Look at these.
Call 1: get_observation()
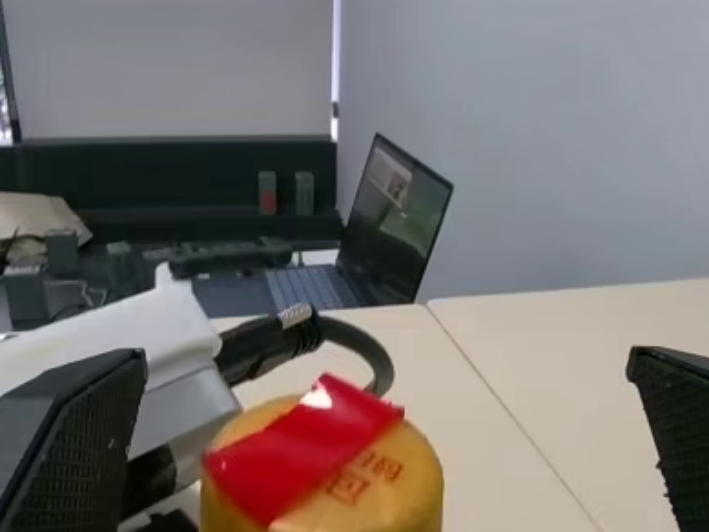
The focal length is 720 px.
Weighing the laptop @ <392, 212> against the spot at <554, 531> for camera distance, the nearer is the spot at <554, 531>.
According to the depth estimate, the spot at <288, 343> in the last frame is 15.7 centimetres from the camera.
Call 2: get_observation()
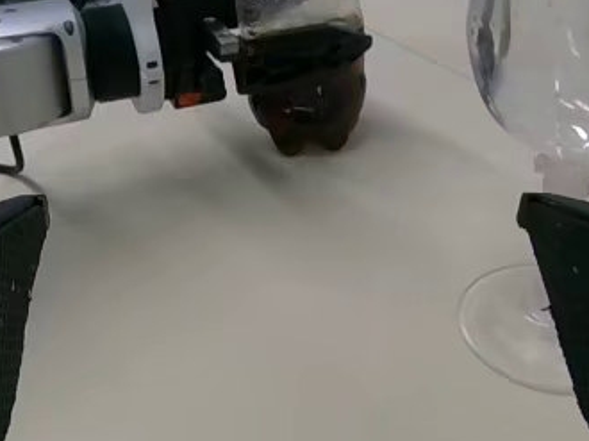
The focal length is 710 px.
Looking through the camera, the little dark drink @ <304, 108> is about 39.6 centimetres away.
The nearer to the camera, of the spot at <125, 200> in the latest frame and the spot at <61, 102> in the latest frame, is the spot at <61, 102> in the latest frame.
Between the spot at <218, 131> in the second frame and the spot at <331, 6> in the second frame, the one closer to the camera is the spot at <331, 6> in the second frame.
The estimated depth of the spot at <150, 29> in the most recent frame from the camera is 33.7 centimetres.
